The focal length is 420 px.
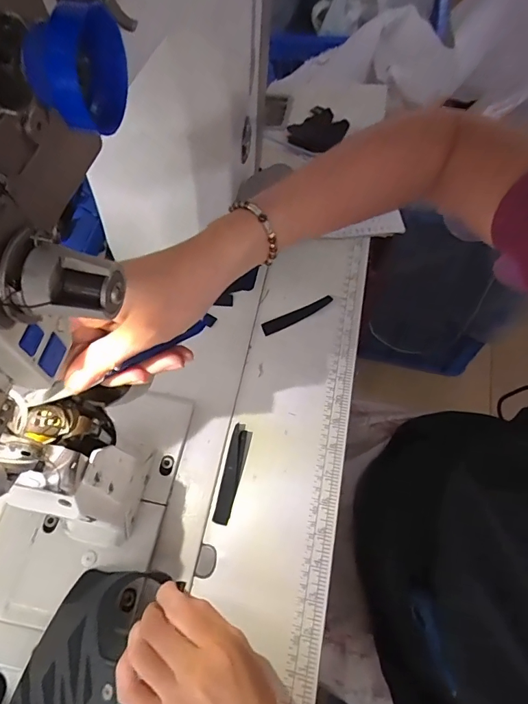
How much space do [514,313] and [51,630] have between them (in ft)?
2.890

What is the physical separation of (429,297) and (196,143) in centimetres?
65.2

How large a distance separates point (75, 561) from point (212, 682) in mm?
163

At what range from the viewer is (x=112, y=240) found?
1.487 ft

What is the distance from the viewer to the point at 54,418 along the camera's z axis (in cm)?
24.8

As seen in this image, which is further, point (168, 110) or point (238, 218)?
point (168, 110)

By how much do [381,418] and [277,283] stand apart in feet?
0.849

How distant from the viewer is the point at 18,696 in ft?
1.043

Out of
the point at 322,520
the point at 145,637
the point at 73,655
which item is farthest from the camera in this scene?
the point at 322,520

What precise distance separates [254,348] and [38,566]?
278mm

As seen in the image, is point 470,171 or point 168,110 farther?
point 470,171

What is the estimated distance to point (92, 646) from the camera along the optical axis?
0.999ft

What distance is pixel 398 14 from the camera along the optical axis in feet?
2.224

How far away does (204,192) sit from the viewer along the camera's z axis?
37.8 cm

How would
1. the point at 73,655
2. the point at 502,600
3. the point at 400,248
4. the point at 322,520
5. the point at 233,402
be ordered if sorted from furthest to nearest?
1. the point at 400,248
2. the point at 233,402
3. the point at 322,520
4. the point at 73,655
5. the point at 502,600

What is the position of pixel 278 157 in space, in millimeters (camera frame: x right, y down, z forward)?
(21, -274, 597)

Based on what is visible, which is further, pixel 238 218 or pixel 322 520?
pixel 322 520

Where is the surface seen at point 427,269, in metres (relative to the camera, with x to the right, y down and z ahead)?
(0.297, -0.150, 0.768)

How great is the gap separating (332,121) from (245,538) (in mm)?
544

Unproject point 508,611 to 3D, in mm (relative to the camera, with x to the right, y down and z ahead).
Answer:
(137, 145, 237)

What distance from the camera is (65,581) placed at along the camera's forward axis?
13.90 inches

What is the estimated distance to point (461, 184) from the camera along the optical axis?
335 millimetres

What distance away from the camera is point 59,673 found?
12.08 inches
